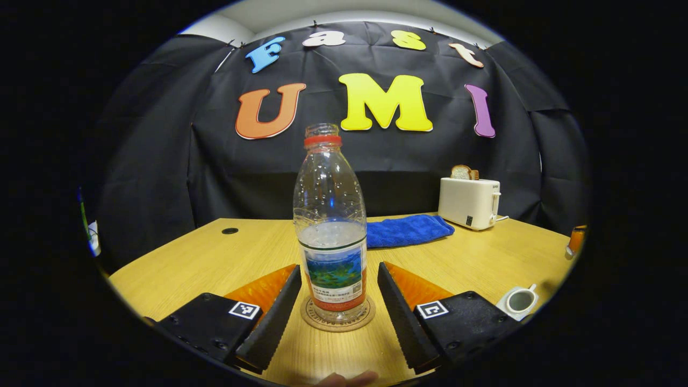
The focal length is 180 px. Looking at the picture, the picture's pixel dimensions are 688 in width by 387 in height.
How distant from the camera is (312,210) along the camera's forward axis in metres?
0.117

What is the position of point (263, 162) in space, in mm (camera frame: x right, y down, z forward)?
(-270, -135, 529)

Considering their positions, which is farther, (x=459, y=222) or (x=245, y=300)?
(x=459, y=222)

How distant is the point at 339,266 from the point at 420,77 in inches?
31.88

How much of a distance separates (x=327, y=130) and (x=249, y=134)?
22.31 inches

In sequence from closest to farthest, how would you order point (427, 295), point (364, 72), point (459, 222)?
1. point (427, 295)
2. point (459, 222)
3. point (364, 72)

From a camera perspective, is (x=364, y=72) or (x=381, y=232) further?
(x=364, y=72)

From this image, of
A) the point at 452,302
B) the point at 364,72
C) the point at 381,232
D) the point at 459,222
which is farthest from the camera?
the point at 364,72

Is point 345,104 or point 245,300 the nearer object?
point 245,300

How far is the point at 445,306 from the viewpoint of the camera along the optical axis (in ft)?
0.206

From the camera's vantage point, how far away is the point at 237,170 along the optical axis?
1.736ft

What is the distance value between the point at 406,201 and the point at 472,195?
0.760ft

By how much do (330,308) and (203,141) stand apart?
78.2 centimetres

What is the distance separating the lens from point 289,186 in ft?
1.773

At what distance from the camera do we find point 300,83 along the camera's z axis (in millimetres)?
525

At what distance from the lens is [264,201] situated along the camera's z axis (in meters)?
0.551

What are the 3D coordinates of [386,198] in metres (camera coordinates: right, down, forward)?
(0.144, 0.004, 0.552)

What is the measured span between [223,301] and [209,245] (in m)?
0.335

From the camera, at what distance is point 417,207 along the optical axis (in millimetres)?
571

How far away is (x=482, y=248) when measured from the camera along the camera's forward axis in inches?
10.59

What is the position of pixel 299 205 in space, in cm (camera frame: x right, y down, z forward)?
(-3.1, 0.6, 12.1)

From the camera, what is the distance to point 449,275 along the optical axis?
0.673 feet

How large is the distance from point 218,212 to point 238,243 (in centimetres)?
33.7
